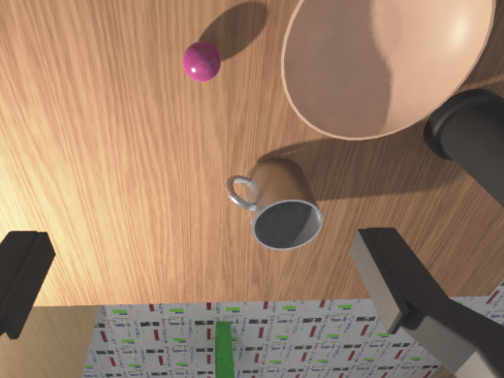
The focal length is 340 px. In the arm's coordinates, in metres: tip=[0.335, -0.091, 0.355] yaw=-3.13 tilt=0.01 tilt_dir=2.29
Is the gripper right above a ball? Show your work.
Ball: at (202, 61)
Going straight down, the gripper lands at: (199, 13)
Offset right in the picture ≈ 0.003 m
Offset up in the picture ≈ -0.036 m
Picture right, in the arm's axes = (cos(yaw), sin(yaw)) = (cos(-3.13), sin(-3.13)) = (-1.000, -0.012)
Picture up, in the arm's axes = (-sin(yaw), cos(yaw)) = (0.012, -1.000)
Move = offset right × picture right + offset up × picture up = 0.003 × (-1.000, -0.012) + (-0.036) × (0.012, -1.000) = (-0.003, 0.036) m
Target = tip + move = (0.335, -0.091) + (-0.003, 0.036) = (0.332, -0.055) m
Distance to move = √((-0.003)² + 0.036²) = 0.036 m
Lined up (within 0.02 m)? 0.036 ≥ 0.02, so no
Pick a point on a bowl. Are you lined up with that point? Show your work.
Bowl: at (386, 38)
Going straight down, the gripper lands at: (199, 13)
Offset right in the picture ≈ 0.197 m
Offset up in the picture ≈ -0.025 m
Picture right, in the arm's axes = (cos(yaw), sin(yaw)) = (cos(-3.13), sin(-3.13)) = (-1.000, -0.012)
Picture up, in the arm's axes = (-sin(yaw), cos(yaw)) = (0.012, -1.000)
Move = offset right × picture right + offset up × picture up = 0.197 × (-1.000, -0.012) + (-0.025) × (0.012, -1.000) = (-0.197, 0.023) m
Target = tip + move = (0.335, -0.091) + (-0.197, 0.023) = (0.138, -0.068) m
Distance to move = √((-0.197)² + 0.023²) = 0.198 m
Lined up (within 0.02 m)? 0.198 ≥ 0.02, so no
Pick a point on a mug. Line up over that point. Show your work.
Mug: at (283, 217)
Going straight down, the gripper lands at: (199, 13)
Offset right in the picture ≈ 0.113 m
Offset up in the picture ≈ -0.254 m
Picture right, in the arm's axes = (cos(yaw), sin(yaw)) = (cos(-3.13), sin(-3.13)) = (-1.000, -0.012)
Picture up, in the arm's axes = (-sin(yaw), cos(yaw)) = (0.012, -1.000)
Move = offset right × picture right + offset up × picture up = 0.113 × (-1.000, -0.012) + (-0.254) × (0.012, -1.000) = (-0.116, 0.253) m
Target = tip + move = (0.335, -0.091) + (-0.116, 0.253) = (0.219, 0.162) m
Distance to move = √((-0.116)² + 0.253²) = 0.278 m
Lined up already (within 0.02 m)? 0.278 ≥ 0.02, so no
